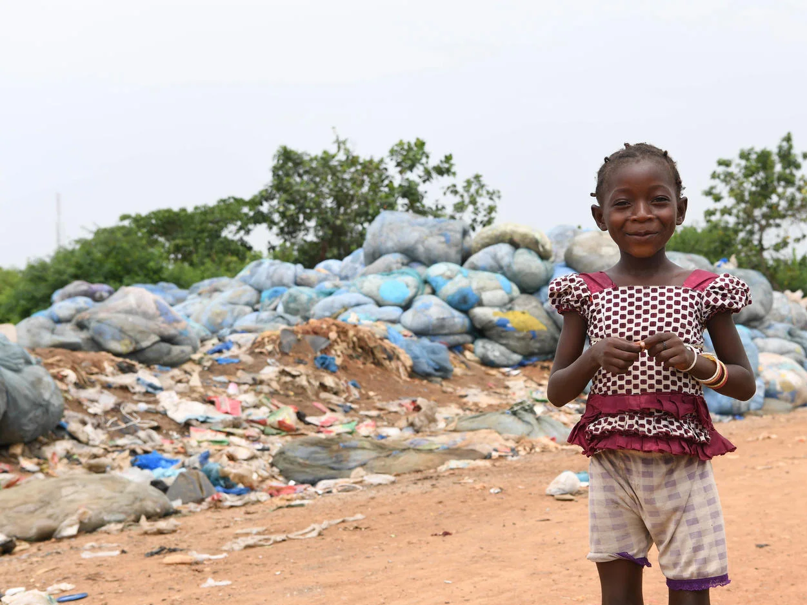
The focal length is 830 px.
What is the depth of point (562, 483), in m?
5.195
